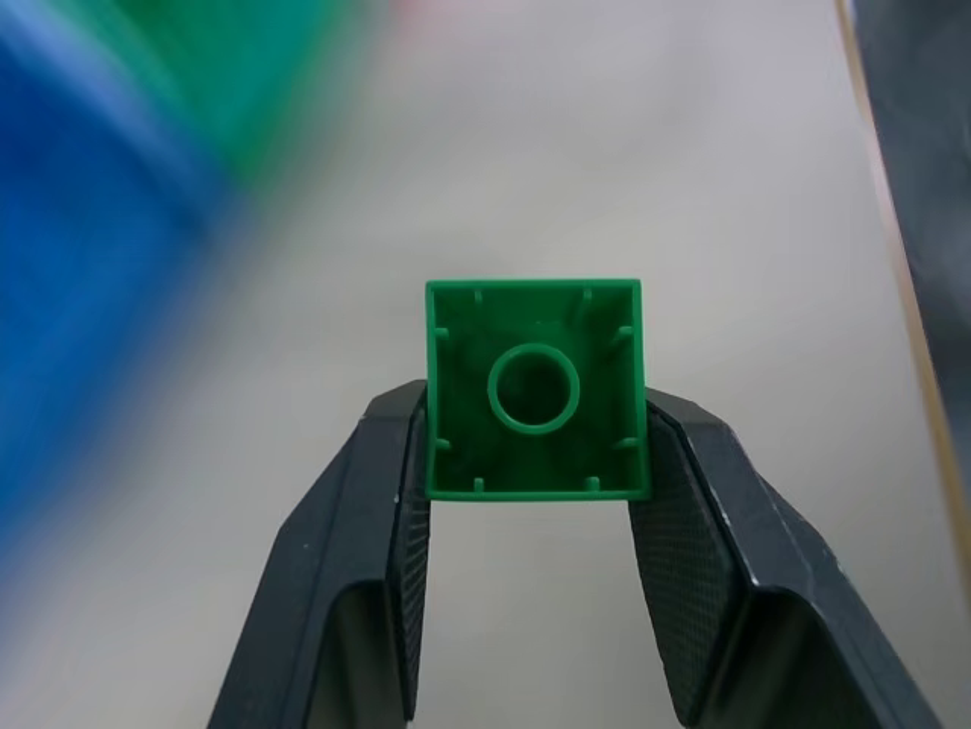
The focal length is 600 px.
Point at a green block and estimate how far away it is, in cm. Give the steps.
Position in the image: (537, 410)
Edges: (429, 391), (644, 389)
Apparent size = √((644 - 429)² + (391 - 389)²) = 215 px
Actual size ≈ 2.9 cm
Distance = focal length × actual size / apparent size = 600 × 2.9 / 215 = 8.1 cm
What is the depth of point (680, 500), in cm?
6.9
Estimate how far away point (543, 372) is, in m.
0.089
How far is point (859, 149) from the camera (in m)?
0.223
